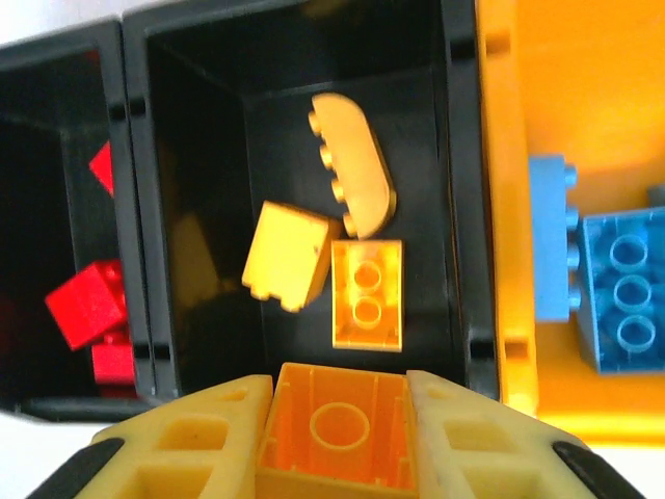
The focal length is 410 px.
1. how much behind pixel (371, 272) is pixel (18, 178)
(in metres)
Pixel (18, 178) sits 0.035 metres further back.
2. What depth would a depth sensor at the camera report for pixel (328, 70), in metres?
Maybe 0.188 metres.
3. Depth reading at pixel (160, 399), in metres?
It's about 0.153 metres away.
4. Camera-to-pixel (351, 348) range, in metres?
It's about 0.211 metres away.
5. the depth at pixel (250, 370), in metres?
The depth is 0.206 metres.
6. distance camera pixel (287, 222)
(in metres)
It's 0.181 metres away.
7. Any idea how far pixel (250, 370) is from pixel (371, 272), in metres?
It's about 0.081 metres.
